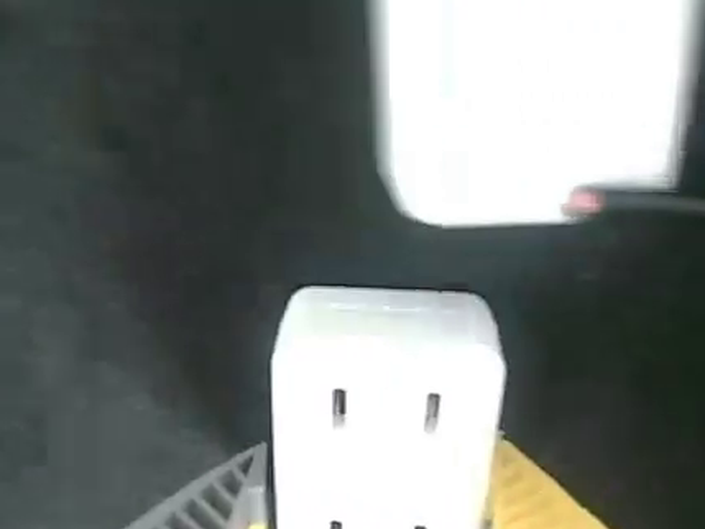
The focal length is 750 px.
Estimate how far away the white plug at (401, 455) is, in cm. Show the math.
Real span ≈ 3.0 cm
Edge pixels: (275, 455), (492, 455)
Span in pixels = 492 − 275 = 217 px
Distance from the camera = focal length × real span / span in pixels = 750 × 3.0 / 217 = 10.4 cm
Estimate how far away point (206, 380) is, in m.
0.12
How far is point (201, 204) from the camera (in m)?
0.10
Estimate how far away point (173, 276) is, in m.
0.11
